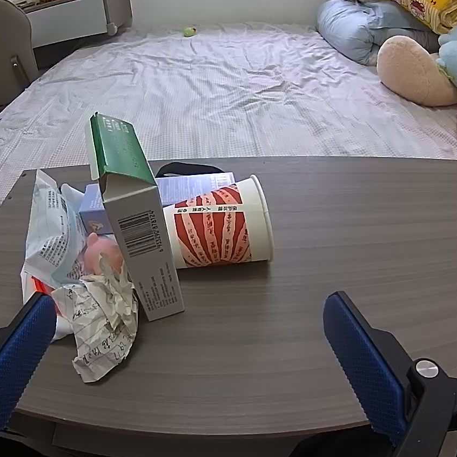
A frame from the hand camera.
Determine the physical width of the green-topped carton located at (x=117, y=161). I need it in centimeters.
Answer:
2.9
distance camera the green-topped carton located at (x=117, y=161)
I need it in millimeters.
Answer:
173
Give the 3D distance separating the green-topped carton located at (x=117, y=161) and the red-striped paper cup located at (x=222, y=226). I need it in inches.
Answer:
4.0
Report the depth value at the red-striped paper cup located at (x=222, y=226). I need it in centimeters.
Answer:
24.2
